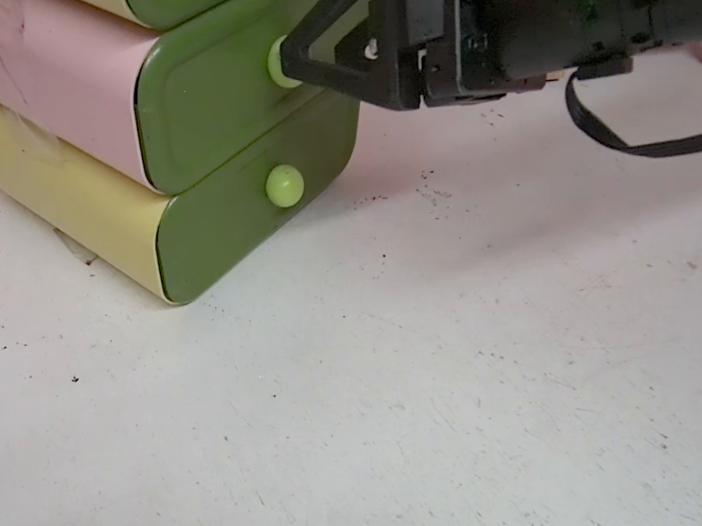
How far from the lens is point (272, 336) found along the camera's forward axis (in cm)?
33.5

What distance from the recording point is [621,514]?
11.02 inches

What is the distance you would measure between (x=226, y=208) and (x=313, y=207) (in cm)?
10.0

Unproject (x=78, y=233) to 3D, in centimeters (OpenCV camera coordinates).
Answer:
(-17.2, -1.8, 34.6)

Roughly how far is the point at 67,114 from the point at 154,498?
7.36 inches

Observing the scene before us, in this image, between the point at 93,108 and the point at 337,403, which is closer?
the point at 93,108

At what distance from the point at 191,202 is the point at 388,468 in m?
0.17

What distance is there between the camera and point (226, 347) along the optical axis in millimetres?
326

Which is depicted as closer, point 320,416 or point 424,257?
point 320,416

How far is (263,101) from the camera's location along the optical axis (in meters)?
0.33

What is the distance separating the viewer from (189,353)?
32.0cm

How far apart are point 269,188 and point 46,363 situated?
16.7 cm

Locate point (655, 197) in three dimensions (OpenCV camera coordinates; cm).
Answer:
(20.7, -3.8, 46.8)

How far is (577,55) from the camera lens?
10.15 inches

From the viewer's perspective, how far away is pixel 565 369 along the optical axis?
0.34 metres

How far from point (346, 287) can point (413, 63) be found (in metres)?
0.14

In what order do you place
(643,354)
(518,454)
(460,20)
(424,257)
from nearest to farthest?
(460,20) < (518,454) < (643,354) < (424,257)

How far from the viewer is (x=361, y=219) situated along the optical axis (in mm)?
423

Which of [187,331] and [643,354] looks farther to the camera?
[643,354]

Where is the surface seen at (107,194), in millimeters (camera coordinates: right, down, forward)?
(-136, -36, 310)

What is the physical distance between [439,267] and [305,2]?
0.17m

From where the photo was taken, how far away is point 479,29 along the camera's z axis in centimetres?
25.9

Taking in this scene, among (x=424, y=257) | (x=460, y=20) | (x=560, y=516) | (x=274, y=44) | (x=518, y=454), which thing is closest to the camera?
(x=460, y=20)
